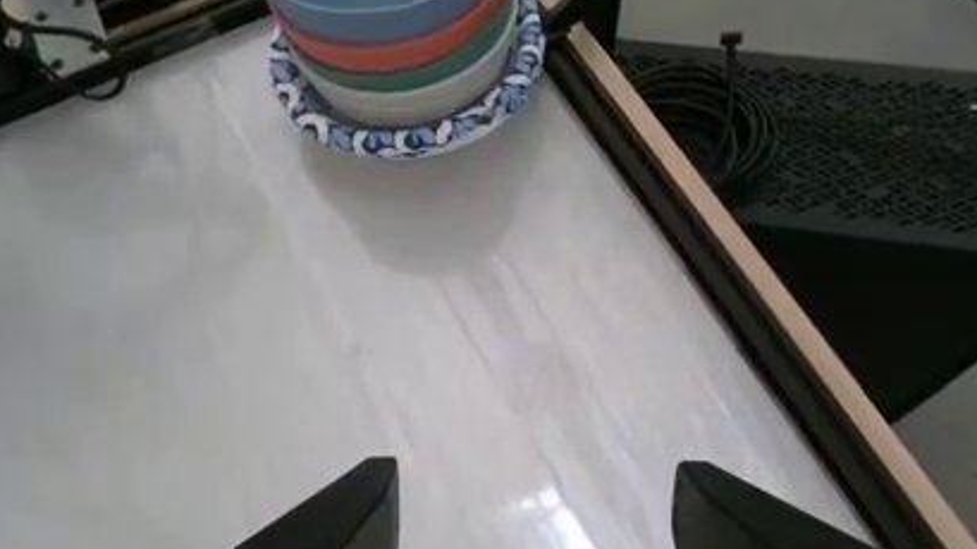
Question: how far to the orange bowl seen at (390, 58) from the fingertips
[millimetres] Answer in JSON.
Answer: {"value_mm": 388}

